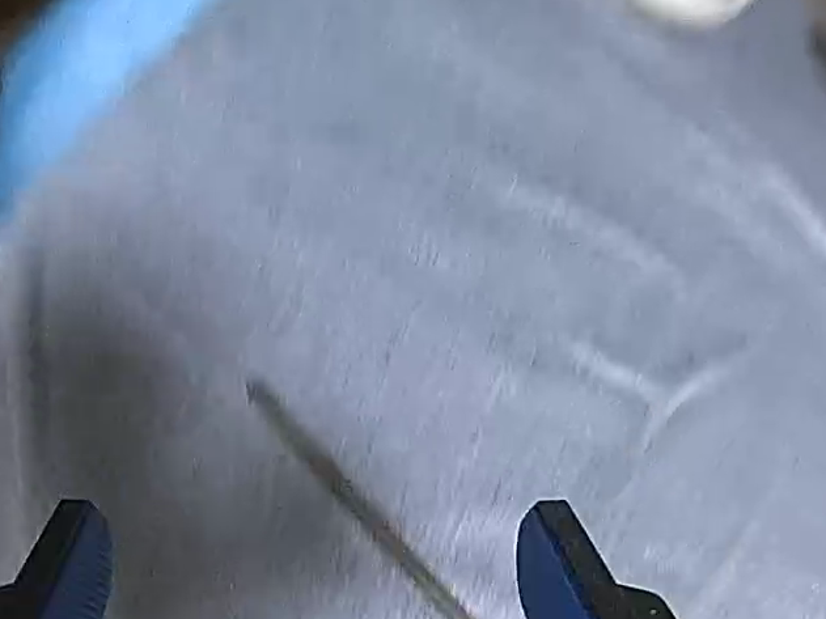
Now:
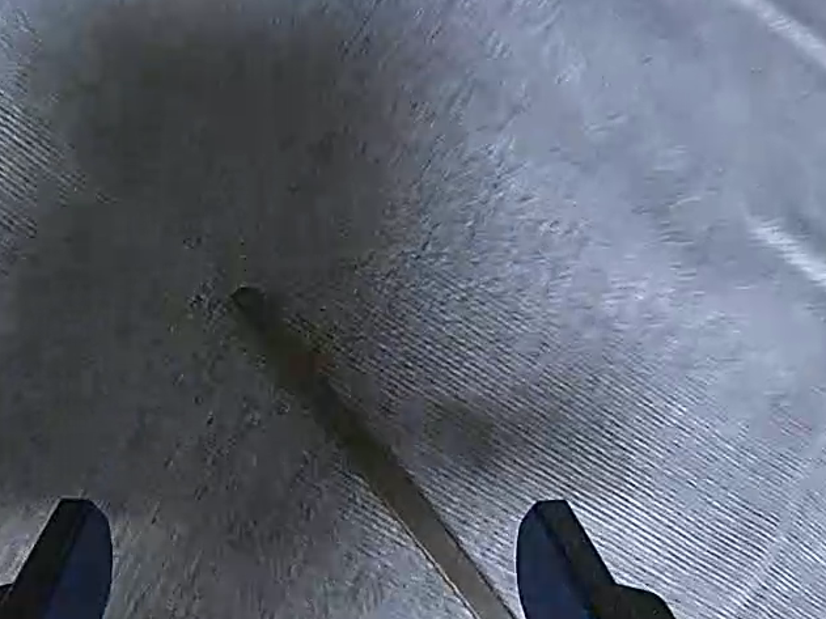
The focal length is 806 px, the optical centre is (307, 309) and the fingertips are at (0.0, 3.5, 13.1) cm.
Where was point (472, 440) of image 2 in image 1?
[401, 485]
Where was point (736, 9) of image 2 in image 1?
[551, 209]
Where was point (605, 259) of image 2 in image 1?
[470, 370]
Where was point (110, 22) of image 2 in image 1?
[162, 222]
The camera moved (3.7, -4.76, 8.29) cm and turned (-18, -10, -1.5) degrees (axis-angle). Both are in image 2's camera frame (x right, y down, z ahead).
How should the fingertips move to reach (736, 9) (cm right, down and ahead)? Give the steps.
In image 1: (551, 209)
Lens distortion: too large to triangulate
Depth: about 18.0 cm
Right of the camera: about 11.3 cm
Down from the camera: about -7.9 cm
From the fingertips = (right, down, depth) - fingertips = (11.3, -7.9, 18.0) - (0.0, 3.5, 13.1) = (11.3, -11.4, 4.9) cm
Between the fingers? no
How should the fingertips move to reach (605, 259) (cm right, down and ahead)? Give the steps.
In image 1: (470, 370)
Lens distortion: small
With the camera's turn undone = (470, 370) rotated by (18, 10, 1.5) degrees = (633, 115)
Shift in y = 115 - 259 = -144 px
Pixels from centre = 115 - 309 = -194 px
Depth = (focal length * move down - pixels from centre * move ahead) / shift = (806 * (-4.76) - (-194) * 8.29) / (-144) = (-3836.56 - (-1608.26)) / (-144) = -2228.3 / (-144) = 15.5 cm
Right of the camera: about 6.0 cm
Down from the camera: about -1.0 cm
From the fingertips = (right, down, depth) - fingertips = (6.0, -1.0, 15.5) - (0.0, 3.5, 13.1) = (6.0, -4.5, 2.4) cm
Between the fingers? no
